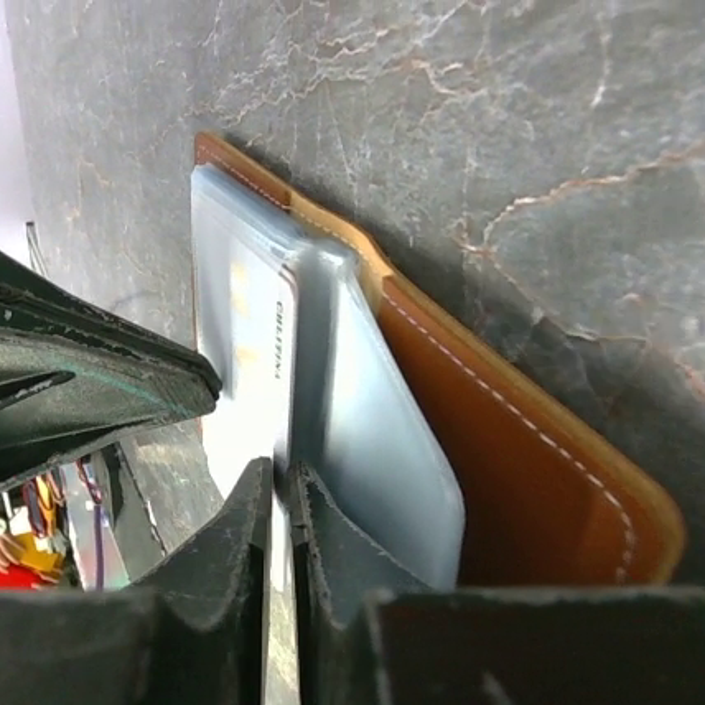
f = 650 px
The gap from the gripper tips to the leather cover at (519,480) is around seven centimetres.
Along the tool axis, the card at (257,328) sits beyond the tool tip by two centimetres.
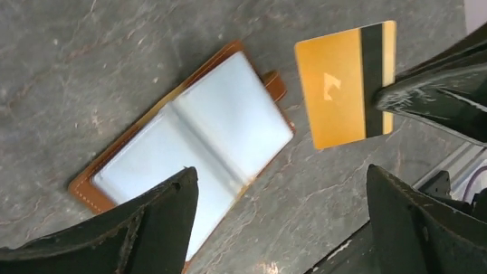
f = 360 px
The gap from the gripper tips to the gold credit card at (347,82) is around eight centimetres.
